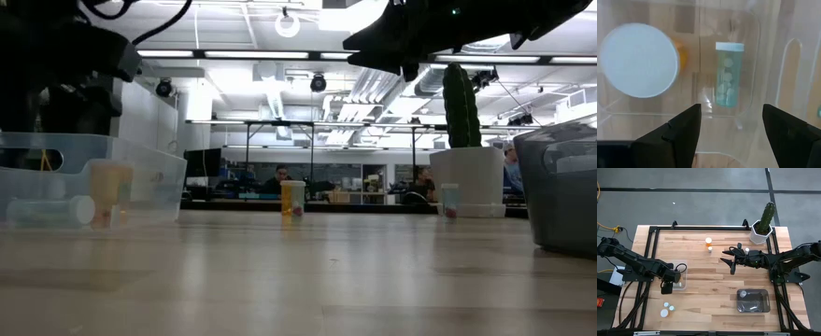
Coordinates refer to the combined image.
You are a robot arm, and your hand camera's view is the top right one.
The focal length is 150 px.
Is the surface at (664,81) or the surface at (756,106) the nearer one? surface at (664,81)
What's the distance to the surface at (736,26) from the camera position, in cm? 16.2
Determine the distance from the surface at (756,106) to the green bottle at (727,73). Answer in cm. 5.5
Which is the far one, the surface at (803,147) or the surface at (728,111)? surface at (728,111)
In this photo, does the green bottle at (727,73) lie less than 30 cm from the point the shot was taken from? Yes.
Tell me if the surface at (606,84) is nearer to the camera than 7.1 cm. No.
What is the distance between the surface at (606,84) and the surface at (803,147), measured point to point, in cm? 19.6
